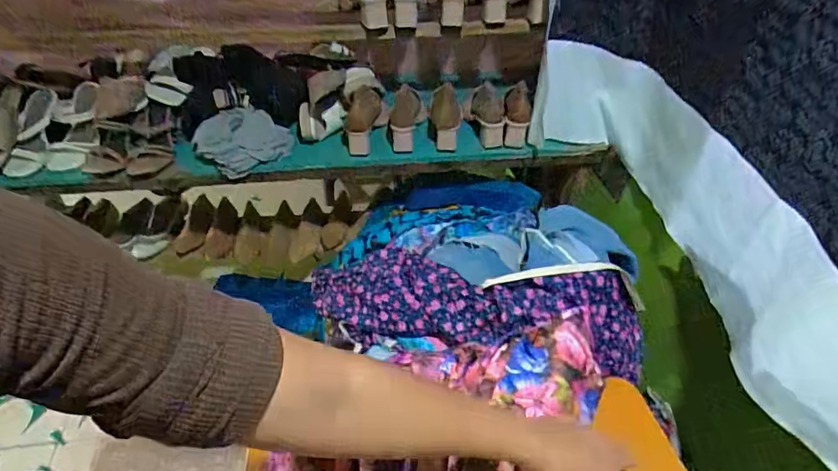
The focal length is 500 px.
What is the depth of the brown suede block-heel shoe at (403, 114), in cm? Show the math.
Edges: (410, 87), (395, 152)
True span across the line of sight ≈ 15.8 cm
Span in pixels = √((410 − 395)² + (152 − 87)²) = 67 px
Depth = focal length × true span / span in pixels = 500 × 15.8 / 67 = 117.9 cm
